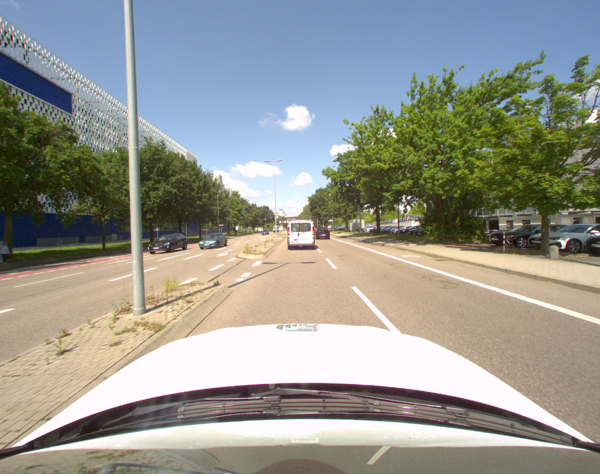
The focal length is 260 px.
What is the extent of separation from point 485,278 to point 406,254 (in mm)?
6475

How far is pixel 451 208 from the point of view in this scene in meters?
20.4

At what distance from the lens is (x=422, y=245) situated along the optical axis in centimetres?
1737

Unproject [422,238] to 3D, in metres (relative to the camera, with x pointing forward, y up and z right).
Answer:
(20.16, -0.08, 9.45)

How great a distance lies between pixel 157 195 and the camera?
117 feet

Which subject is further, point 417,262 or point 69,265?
point 69,265

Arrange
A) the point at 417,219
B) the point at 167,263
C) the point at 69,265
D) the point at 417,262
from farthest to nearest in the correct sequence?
the point at 417,219, the point at 69,265, the point at 167,263, the point at 417,262

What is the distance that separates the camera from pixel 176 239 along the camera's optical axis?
22.6 m

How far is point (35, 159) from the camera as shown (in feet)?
60.5

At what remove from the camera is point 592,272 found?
7299mm

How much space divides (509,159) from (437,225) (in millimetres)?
9865

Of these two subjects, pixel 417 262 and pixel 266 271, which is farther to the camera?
pixel 417 262

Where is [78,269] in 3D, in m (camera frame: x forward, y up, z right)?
(13.12, -1.64, -11.48)

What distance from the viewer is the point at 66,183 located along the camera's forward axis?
1898cm

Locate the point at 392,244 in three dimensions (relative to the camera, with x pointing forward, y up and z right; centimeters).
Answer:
(1926, -53, 680)

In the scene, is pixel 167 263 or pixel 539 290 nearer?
pixel 539 290

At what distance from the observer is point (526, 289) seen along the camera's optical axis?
629 cm

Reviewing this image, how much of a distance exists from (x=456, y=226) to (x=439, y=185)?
5.17 metres

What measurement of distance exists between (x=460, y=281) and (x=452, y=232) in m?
14.1

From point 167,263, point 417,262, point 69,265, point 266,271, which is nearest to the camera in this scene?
point 266,271

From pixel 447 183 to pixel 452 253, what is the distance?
8.72m

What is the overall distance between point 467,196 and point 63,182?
30.4m

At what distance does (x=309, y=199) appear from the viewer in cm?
7254
